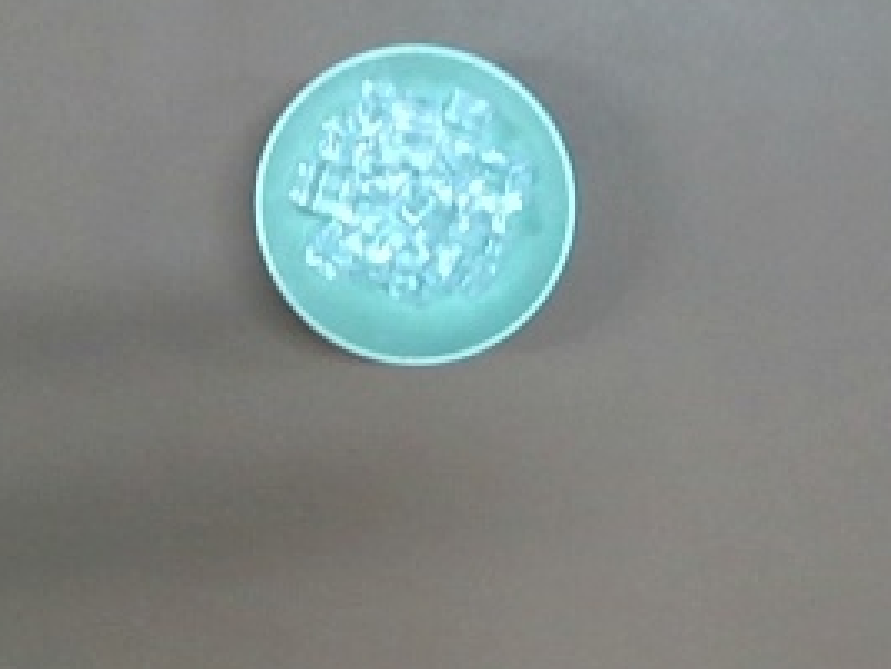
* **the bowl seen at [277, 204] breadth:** 13.7 cm
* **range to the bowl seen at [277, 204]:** 55.2 cm
